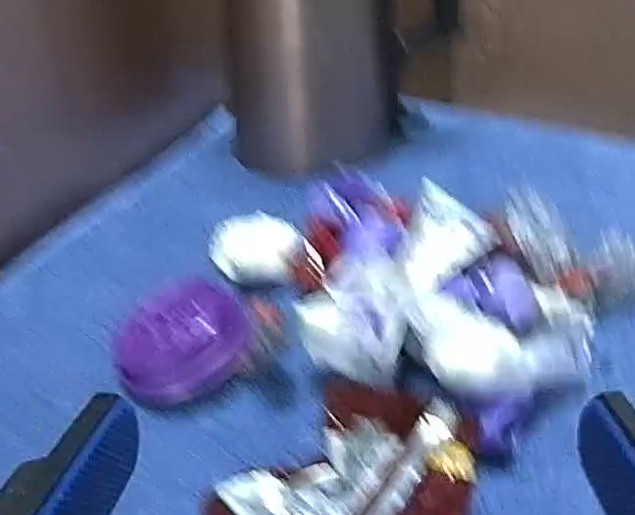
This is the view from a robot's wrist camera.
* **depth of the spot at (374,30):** 0.468 metres
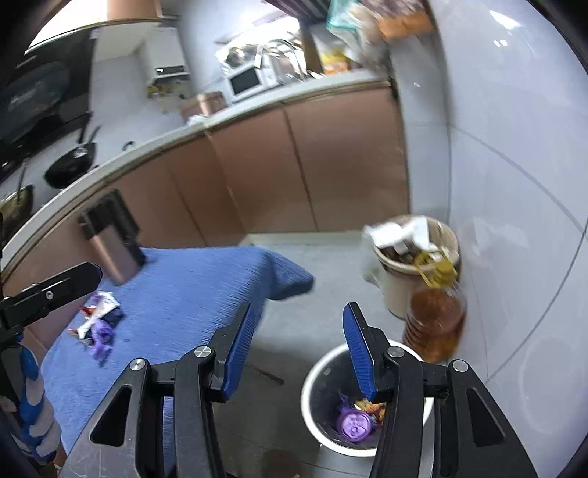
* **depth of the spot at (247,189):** 1.133 metres
